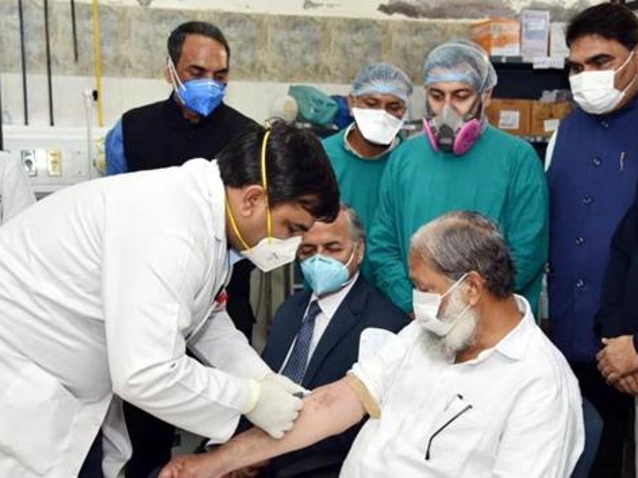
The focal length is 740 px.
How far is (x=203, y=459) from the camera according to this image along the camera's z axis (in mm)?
1721

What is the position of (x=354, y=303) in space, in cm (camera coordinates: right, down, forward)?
(10, 18, 207)

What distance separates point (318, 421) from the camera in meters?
1.70

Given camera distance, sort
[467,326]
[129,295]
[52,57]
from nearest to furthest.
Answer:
[129,295] < [467,326] < [52,57]

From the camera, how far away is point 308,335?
213 centimetres

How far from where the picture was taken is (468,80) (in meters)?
2.28

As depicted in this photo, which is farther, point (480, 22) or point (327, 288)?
point (480, 22)

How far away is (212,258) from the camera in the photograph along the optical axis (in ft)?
4.65

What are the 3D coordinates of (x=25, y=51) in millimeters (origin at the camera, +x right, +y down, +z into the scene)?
(-1522, -970, 3887)

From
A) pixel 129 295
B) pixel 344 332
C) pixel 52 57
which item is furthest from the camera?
pixel 52 57

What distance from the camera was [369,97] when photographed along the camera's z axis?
2570 mm

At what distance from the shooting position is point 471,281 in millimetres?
1635

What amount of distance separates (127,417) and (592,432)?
1678mm

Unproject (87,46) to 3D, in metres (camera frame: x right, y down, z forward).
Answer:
(-1.23, -1.02, 3.98)

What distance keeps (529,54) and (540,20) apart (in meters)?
0.19

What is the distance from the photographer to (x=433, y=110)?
7.64 feet

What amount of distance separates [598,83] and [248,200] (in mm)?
1280

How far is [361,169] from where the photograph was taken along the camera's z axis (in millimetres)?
2581

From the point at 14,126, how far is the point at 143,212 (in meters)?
2.75

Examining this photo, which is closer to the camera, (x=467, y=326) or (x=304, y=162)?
(x=304, y=162)

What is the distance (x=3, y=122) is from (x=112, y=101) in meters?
0.56

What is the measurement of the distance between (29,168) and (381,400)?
2.45 m

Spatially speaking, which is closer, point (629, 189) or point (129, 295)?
point (129, 295)
